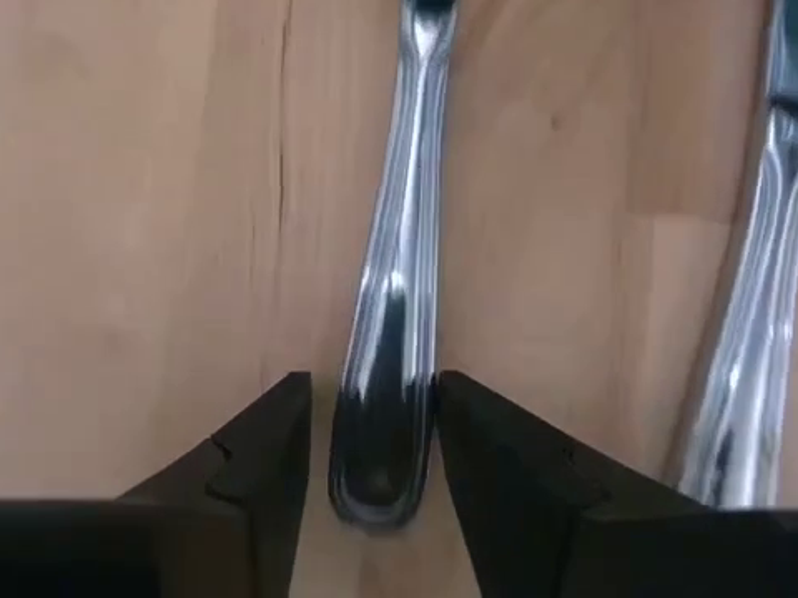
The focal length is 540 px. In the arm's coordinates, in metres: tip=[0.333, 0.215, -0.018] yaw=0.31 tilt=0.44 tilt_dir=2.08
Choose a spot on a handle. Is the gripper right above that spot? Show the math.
Handle: at (383, 416)
Where the gripper would land: (384, 393)
Gap right in the image ≈ 0.000 m
Gap up in the image ≈ -0.003 m
Image right, in the arm's axes = (cos(yaw), sin(yaw)) = (cos(0.31), sin(0.31)) = (0.952, 0.305)
Image up, in the arm's axes = (-sin(yaw), cos(yaw)) = (-0.305, 0.952)
Move = gap right · image right + gap up · image up = 0.000 · (0.952, 0.305) + (-0.003) · (-0.305, 0.952) = (0.001, -0.003) m
New position = tip + move = (0.333, 0.215) + (0.001, -0.003) = (0.334, 0.212) m
Distance to move = √(0.001² + (-0.003)²) = 0.003 m
Lined up (within 0.02 m)? 0.003 < 0.02, so yes
